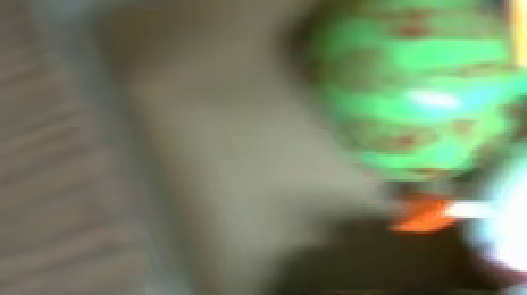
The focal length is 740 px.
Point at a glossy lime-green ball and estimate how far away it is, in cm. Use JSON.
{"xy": [419, 78], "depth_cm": 21.9}
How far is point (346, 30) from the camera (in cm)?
22.8
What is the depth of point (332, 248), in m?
0.278
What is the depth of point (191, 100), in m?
0.277
